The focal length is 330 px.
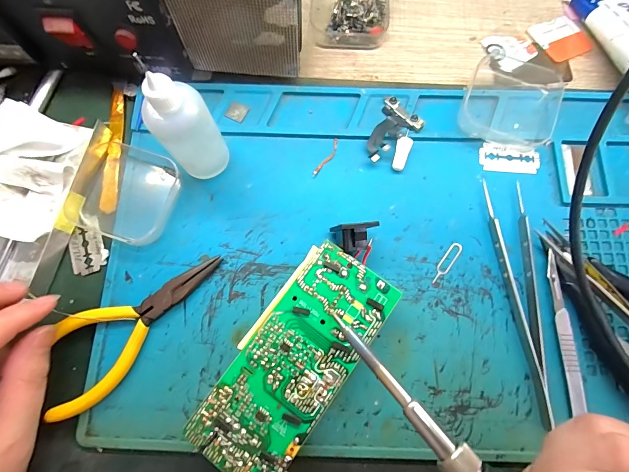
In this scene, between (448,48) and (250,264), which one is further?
(448,48)

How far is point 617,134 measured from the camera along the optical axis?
0.788 feet

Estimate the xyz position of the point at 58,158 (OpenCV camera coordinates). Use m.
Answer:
(-0.185, -0.056, 0.237)

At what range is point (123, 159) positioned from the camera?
0.24 m

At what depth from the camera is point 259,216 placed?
229mm

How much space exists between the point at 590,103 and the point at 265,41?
9.62 inches

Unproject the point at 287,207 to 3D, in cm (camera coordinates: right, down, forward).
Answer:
(-1.9, -2.0, 23.0)

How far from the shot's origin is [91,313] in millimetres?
204

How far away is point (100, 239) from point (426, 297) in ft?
0.74

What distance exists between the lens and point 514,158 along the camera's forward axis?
23.7 cm

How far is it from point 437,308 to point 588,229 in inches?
4.77

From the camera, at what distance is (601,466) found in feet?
0.35

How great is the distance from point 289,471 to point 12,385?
157 millimetres

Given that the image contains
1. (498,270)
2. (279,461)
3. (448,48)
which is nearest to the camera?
(279,461)

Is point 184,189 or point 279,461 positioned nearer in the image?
point 279,461

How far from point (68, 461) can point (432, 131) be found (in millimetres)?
315

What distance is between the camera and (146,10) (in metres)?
0.19

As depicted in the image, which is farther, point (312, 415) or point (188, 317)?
point (188, 317)

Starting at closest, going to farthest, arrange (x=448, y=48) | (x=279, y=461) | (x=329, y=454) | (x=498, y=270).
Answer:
(x=279, y=461) < (x=329, y=454) < (x=498, y=270) < (x=448, y=48)

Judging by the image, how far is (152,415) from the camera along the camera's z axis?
0.20 m

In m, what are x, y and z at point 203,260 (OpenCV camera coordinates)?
(-0.074, 0.016, 0.220)

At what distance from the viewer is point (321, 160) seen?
23.8cm

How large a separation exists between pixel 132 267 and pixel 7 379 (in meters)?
0.08
